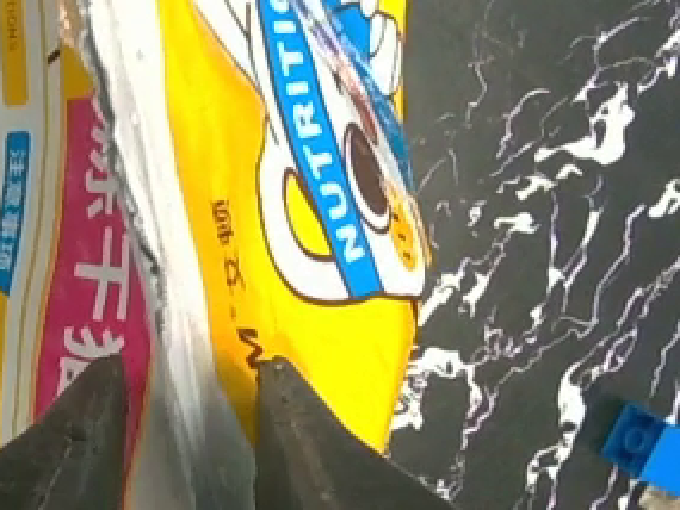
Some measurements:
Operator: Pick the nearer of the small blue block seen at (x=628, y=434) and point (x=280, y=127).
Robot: Point (x=280, y=127)
